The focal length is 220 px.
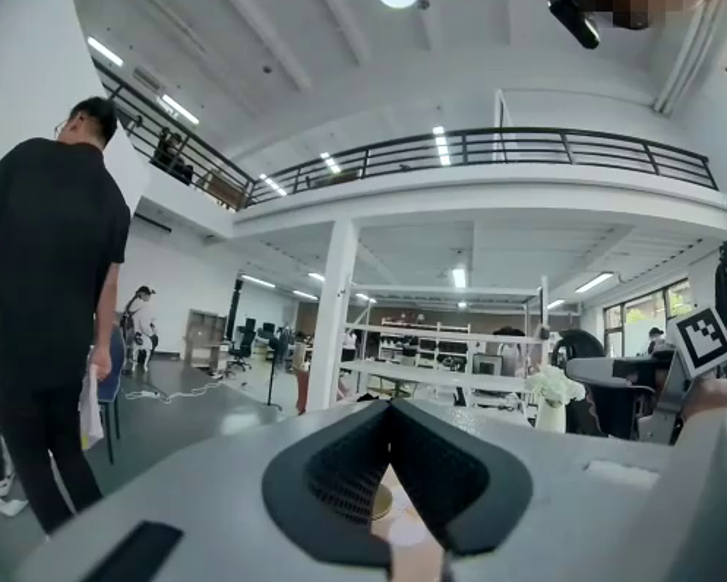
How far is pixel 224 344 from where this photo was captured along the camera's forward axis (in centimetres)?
457.7

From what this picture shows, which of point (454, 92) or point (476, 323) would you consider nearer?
point (454, 92)

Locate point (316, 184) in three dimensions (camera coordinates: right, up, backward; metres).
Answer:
(-0.795, 1.740, -3.431)

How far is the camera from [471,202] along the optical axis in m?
1.939

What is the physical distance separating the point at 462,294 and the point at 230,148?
7.201 meters

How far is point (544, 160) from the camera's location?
6.015ft

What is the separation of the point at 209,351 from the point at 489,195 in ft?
19.105

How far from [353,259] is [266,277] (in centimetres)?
440.2

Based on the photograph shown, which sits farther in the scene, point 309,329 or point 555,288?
point 309,329

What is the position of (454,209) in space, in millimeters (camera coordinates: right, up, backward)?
(896, 820, -2014)

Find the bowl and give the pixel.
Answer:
(381, 503)

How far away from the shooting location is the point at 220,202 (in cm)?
371.4

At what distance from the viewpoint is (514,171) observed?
171.7 centimetres

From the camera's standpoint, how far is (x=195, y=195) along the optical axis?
118.76 inches

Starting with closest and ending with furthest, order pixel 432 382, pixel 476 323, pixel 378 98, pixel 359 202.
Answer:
pixel 432 382 → pixel 359 202 → pixel 378 98 → pixel 476 323

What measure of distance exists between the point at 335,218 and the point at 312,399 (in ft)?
6.865

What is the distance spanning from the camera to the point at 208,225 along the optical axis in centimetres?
331.9

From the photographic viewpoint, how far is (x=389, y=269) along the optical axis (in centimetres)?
505.4
